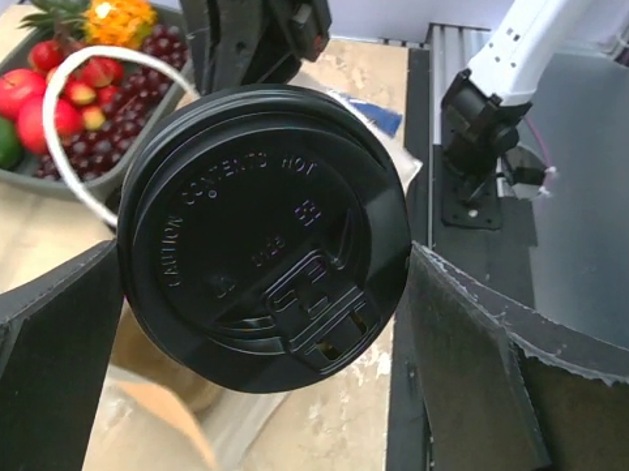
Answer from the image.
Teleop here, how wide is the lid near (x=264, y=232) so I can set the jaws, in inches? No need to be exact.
about 3 in
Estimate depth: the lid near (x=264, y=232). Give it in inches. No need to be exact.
about 6 in
